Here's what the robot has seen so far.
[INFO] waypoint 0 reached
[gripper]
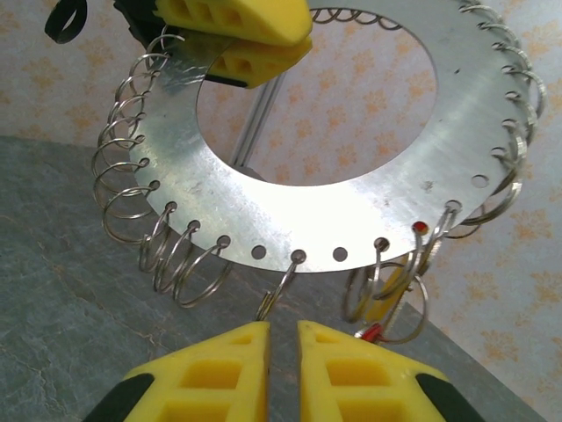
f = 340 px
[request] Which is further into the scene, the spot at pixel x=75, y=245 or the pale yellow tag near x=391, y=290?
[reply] the spot at pixel x=75, y=245
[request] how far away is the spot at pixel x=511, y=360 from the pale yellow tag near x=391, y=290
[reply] 589 millimeters
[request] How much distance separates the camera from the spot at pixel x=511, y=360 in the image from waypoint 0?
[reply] 533 millimeters
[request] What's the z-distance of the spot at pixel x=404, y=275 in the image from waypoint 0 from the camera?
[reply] 93 millimeters
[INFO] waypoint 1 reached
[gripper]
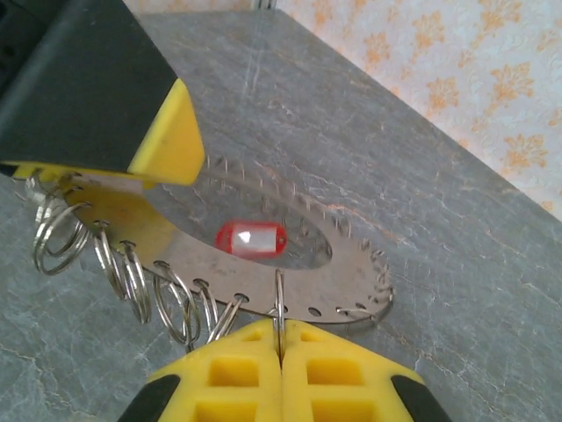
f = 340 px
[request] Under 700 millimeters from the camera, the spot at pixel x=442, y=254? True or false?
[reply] true
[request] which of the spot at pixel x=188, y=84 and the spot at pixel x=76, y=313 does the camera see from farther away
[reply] the spot at pixel x=188, y=84
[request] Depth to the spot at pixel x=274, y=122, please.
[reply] 432 millimeters
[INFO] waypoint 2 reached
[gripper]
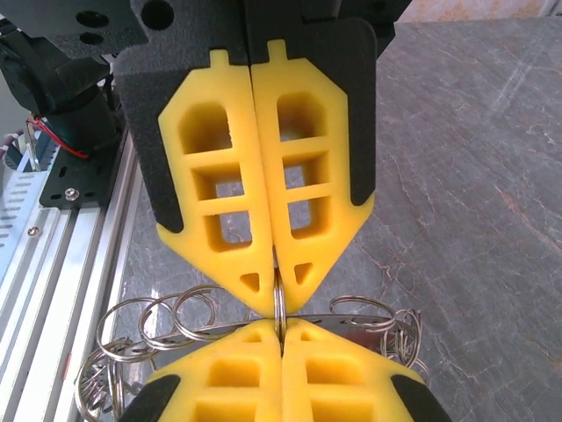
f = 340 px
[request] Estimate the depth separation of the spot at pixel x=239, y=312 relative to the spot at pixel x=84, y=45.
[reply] 206 millimeters
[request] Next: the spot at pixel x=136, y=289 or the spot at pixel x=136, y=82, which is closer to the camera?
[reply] the spot at pixel x=136, y=82
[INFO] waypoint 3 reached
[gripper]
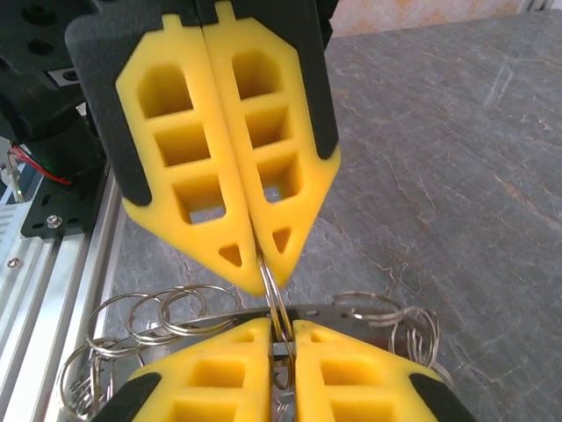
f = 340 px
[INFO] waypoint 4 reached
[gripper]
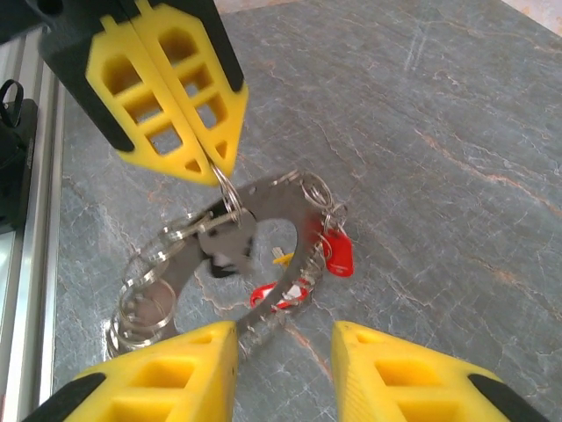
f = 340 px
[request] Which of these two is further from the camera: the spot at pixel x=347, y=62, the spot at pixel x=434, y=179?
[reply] the spot at pixel x=347, y=62
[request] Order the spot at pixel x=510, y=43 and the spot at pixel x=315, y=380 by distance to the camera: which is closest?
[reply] the spot at pixel x=315, y=380
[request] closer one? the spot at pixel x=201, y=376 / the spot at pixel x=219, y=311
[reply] the spot at pixel x=201, y=376
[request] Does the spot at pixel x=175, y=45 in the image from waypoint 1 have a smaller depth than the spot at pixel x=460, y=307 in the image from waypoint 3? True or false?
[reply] false
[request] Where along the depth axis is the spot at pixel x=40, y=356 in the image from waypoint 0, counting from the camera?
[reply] 274 millimeters
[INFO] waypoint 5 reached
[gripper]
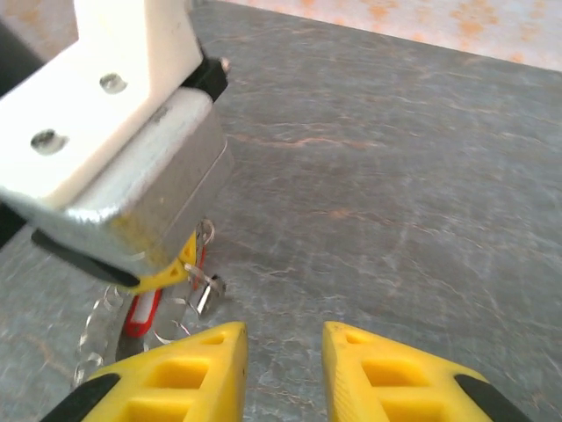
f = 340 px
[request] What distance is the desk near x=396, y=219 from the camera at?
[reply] 315 millimeters
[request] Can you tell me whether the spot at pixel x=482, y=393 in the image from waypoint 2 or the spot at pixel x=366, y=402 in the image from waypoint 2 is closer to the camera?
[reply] the spot at pixel x=366, y=402 in the image from waypoint 2
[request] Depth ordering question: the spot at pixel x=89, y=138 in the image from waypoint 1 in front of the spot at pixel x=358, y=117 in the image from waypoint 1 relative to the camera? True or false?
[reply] true
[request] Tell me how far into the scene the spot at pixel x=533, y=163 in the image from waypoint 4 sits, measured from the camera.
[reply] 361 millimeters
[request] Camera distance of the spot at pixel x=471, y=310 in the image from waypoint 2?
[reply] 295 millimeters
